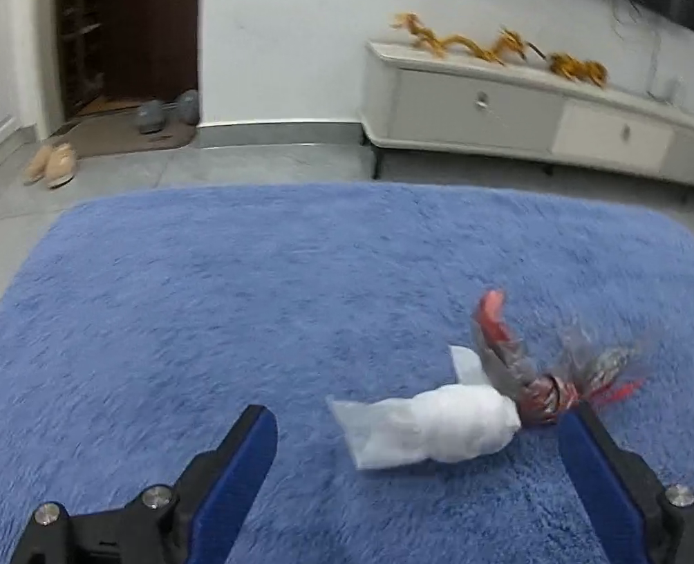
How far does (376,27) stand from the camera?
1.288 m

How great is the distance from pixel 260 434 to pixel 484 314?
0.342ft

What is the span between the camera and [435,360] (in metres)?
0.202

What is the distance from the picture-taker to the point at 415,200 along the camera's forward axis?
1.035 feet

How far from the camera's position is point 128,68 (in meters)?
2.034

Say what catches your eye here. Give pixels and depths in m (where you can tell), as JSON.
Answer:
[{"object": "red-and-clear plastic wrapper", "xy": [536, 373]}, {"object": "low white TV cabinet", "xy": [548, 118], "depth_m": 1.264}, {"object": "crumpled white wrapper", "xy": [453, 424], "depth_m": 0.144}, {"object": "blue rug", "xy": [287, 313], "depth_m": 0.223}]

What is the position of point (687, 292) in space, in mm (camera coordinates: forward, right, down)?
(251, 261, 7)

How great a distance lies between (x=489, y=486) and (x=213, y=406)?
0.403 feet

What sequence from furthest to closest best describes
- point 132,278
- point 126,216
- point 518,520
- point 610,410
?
point 126,216 > point 132,278 > point 610,410 > point 518,520

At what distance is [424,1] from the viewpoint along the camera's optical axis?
1230 millimetres

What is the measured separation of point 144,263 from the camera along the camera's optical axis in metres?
0.249

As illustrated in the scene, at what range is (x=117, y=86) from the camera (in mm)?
2124

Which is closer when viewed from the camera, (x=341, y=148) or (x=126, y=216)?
(x=126, y=216)

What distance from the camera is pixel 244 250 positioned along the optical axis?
10.30 inches

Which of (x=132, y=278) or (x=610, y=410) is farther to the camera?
(x=132, y=278)

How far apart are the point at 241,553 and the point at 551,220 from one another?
31.1cm

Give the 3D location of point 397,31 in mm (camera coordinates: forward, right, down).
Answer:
(1245, 137, -844)

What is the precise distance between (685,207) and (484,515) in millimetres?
2137
